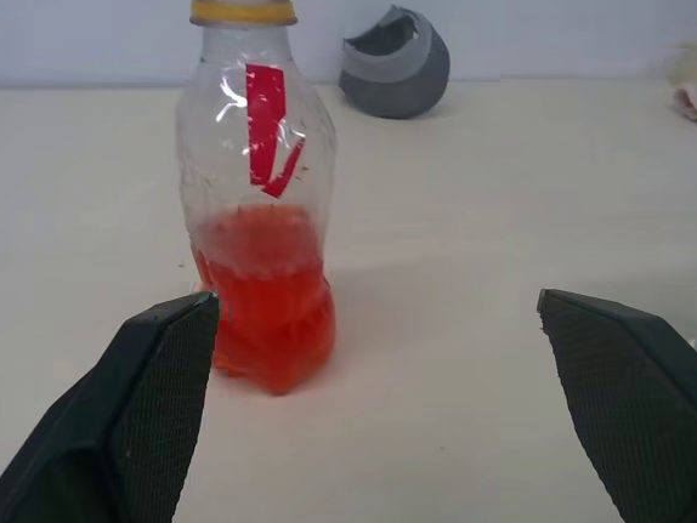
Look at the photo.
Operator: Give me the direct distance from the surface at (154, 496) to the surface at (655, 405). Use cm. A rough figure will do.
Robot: 7 centimeters
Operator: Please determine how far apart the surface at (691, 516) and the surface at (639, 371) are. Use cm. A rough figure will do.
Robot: 2 centimeters
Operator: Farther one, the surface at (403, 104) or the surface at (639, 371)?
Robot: the surface at (403, 104)
